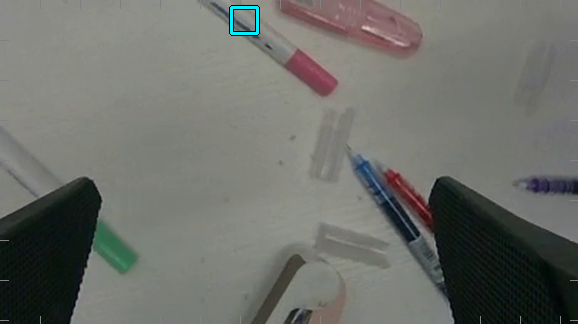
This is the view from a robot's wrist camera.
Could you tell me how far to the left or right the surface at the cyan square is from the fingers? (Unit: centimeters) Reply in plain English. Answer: The TCP must translate sideways to align with the surface at the cyan square, by 1.5 centimeters to the left.
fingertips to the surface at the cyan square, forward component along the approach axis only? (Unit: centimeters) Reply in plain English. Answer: Along the tool axis, the surface at the cyan square sits beyond the tool tip by 16.5 centimeters.
